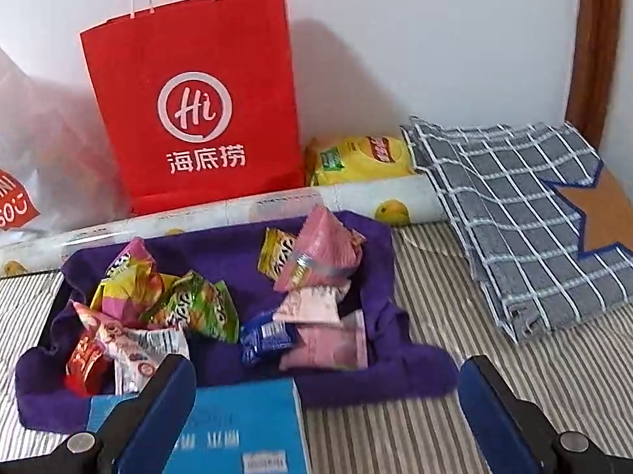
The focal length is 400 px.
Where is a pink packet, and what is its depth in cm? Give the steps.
Location: (328, 252)
Endpoints: (294, 245), (353, 273)
Apparent size = sqrt((353 - 294)**2 + (273 - 245)**2) = 65 px
Actual size ~ 5.6 cm
Depth = focal length * actual size / apparent size = 400 * 5.6 / 65 = 34.5 cm
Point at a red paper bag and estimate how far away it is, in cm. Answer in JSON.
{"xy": [194, 81], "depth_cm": 38.5}
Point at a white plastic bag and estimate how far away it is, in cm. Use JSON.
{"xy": [15, 172], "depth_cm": 36.9}
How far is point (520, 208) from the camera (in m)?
0.426
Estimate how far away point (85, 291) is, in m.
0.386
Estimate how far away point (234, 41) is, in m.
0.360
